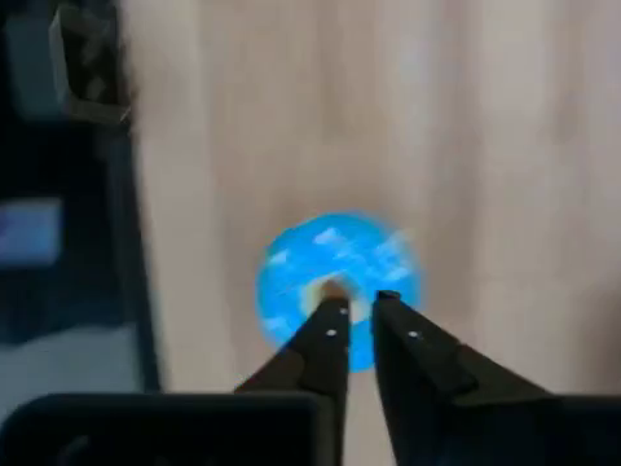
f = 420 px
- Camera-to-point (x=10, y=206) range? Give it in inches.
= 10.5
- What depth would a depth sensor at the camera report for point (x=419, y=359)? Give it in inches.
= 2.7
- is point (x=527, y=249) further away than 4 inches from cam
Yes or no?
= Yes.
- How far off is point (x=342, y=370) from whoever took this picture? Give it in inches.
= 2.7
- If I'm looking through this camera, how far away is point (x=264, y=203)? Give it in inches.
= 9.4
